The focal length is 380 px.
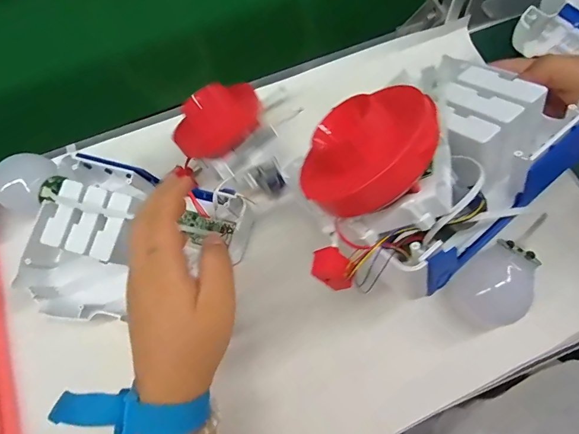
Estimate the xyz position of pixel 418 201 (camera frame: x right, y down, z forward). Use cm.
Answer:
(7.2, -0.8, 20.8)

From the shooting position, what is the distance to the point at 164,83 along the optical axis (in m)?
0.98

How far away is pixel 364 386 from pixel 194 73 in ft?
2.88

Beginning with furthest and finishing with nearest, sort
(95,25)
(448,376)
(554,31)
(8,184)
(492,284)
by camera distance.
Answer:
(95,25) → (554,31) → (8,184) → (448,376) → (492,284)

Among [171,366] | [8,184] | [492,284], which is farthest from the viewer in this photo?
[8,184]

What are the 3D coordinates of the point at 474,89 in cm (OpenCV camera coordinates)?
(13.2, -9.0, 26.5)

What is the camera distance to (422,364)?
1.105ft

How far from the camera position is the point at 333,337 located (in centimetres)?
35.7

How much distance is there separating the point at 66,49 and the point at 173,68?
0.760 ft

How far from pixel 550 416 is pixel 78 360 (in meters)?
0.40

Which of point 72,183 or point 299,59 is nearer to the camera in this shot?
point 72,183

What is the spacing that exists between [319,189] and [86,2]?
0.89 m

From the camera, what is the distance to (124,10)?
0.88m

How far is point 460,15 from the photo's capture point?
42.3 cm

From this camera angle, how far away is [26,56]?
0.82 m

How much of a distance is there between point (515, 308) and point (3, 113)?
0.98 m

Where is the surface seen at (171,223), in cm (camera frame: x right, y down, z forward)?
(-7.2, 0.4, 23.4)

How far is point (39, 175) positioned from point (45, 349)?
6.56 inches

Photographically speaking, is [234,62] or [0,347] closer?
[0,347]

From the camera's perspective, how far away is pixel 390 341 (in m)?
0.35

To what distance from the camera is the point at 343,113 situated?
0.733 ft

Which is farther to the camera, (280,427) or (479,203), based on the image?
(280,427)

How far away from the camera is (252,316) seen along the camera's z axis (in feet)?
1.16
